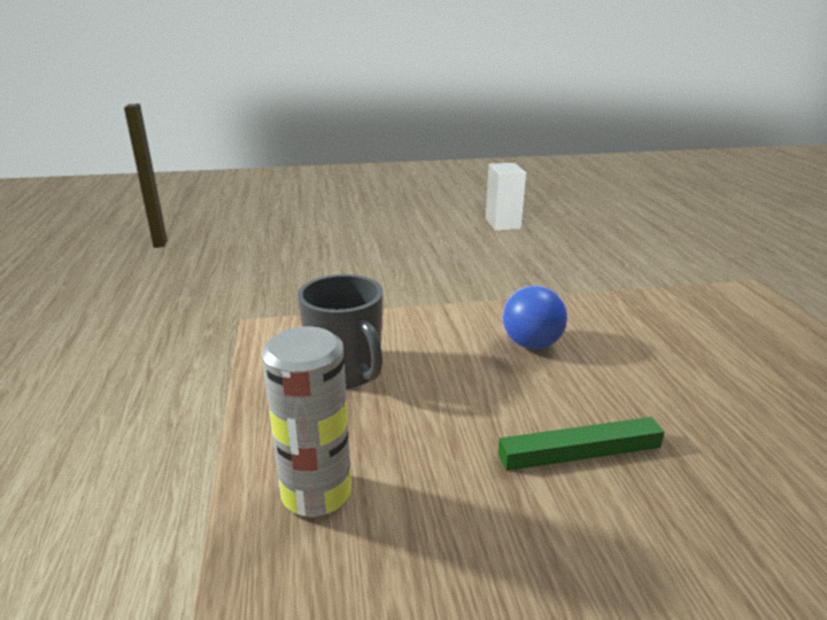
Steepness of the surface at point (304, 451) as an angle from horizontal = 90°
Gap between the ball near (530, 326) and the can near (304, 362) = 237 millimeters
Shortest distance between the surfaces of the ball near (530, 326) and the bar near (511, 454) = 125 millimeters
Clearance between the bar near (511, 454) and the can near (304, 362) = 123 millimeters
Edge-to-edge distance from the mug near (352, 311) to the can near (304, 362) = 92 millimeters
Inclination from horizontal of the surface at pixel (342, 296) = 87°
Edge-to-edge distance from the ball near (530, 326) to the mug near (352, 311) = 130 millimeters
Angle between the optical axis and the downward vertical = 62°
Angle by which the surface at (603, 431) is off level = 0°
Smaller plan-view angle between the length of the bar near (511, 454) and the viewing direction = 78°
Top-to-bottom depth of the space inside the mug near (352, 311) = 84 millimeters
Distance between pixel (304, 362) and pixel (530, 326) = 295 millimeters
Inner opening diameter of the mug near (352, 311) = 71 millimeters
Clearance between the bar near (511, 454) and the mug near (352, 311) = 122 millimeters
